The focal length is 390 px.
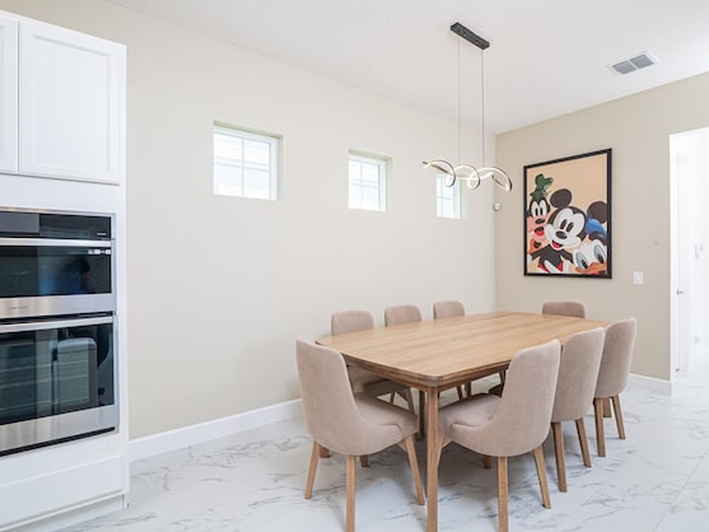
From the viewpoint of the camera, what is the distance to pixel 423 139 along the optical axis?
436cm

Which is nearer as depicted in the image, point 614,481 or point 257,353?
point 614,481

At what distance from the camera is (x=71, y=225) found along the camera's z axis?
189 cm

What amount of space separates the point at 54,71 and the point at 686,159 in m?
5.94

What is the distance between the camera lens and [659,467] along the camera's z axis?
2.35 metres

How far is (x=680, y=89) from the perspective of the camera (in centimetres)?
362

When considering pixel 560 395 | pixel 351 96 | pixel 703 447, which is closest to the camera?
pixel 560 395

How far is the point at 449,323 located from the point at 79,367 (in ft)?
7.86

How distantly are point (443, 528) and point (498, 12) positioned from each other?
10.2 ft

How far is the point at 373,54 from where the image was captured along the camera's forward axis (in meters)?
3.18

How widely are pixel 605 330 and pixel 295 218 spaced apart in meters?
2.40

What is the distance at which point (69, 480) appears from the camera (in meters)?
1.86

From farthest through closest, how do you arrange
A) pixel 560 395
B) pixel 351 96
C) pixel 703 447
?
pixel 351 96 → pixel 703 447 → pixel 560 395

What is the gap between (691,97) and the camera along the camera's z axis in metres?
3.56

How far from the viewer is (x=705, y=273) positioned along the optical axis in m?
4.76

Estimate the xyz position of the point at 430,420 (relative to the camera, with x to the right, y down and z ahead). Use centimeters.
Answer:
(35, 71, 180)

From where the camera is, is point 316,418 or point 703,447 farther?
point 703,447

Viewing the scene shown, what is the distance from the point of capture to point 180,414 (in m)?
2.80

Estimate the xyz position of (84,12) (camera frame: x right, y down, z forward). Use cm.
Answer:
(-168, -159, 248)

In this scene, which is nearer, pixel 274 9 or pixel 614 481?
pixel 614 481

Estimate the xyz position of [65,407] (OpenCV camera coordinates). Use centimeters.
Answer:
(-136, 67, 187)

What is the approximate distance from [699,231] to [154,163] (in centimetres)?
604

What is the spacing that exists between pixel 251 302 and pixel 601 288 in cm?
368
